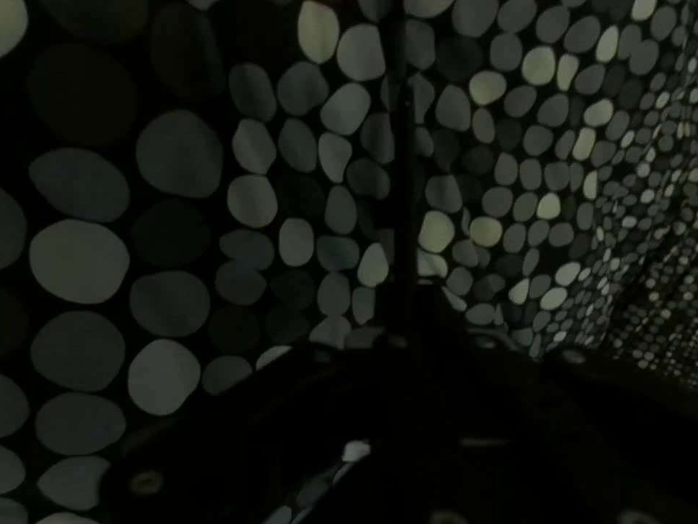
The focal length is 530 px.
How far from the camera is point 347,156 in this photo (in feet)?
0.993

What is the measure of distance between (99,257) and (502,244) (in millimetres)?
266

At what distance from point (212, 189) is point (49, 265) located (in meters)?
0.087

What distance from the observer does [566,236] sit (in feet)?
1.359

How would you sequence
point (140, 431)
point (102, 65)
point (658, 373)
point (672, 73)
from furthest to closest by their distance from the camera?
1. point (658, 373)
2. point (672, 73)
3. point (140, 431)
4. point (102, 65)

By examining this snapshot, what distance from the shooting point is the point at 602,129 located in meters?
0.390

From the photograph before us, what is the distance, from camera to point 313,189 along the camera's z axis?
29.7 cm

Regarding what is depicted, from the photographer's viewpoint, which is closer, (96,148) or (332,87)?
(96,148)

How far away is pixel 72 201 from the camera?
24.0cm

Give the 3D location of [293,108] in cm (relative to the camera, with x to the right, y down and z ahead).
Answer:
(-2.9, -7.9, 27.2)

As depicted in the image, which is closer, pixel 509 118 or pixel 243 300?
pixel 243 300

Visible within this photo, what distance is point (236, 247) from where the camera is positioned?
0.947 ft

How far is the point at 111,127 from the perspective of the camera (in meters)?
0.234

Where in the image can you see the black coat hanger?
[406, 174]

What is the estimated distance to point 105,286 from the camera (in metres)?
0.266

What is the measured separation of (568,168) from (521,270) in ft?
0.260

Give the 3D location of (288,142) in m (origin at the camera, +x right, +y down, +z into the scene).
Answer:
(-0.032, -0.063, 0.278)

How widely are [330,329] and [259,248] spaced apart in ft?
0.254
